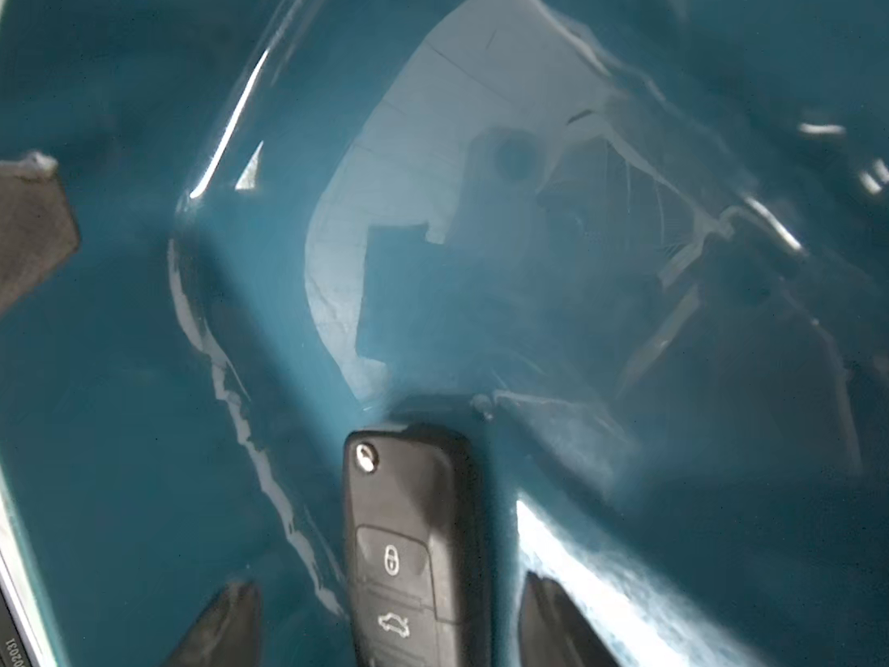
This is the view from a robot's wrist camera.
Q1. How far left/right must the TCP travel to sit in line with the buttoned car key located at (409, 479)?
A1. 0.4 centimeters to the right.

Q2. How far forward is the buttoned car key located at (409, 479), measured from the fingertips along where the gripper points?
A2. 2.9 centimeters.

